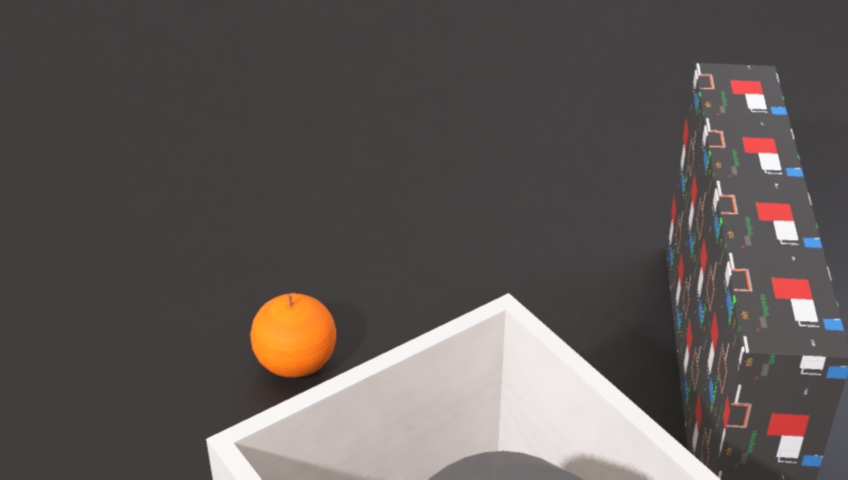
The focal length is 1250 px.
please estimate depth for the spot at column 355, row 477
About 73.2 centimetres.

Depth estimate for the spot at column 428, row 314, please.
About 98.1 centimetres.

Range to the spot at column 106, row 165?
About 113.7 centimetres.

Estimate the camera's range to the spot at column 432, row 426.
About 75.1 centimetres.

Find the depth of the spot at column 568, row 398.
About 70.9 centimetres.

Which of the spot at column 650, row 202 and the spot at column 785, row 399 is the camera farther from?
The spot at column 650, row 202.

